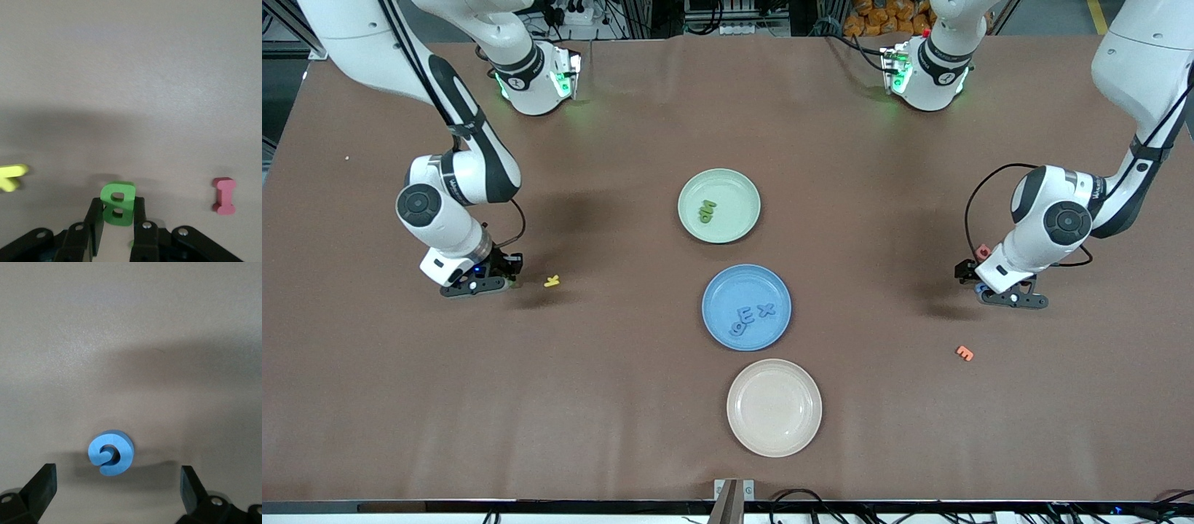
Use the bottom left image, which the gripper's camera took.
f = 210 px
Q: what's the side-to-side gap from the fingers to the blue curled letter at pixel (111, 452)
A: Probably 5 mm left.
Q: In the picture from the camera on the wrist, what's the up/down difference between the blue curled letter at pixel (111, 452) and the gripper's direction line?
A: Go 21 mm up.
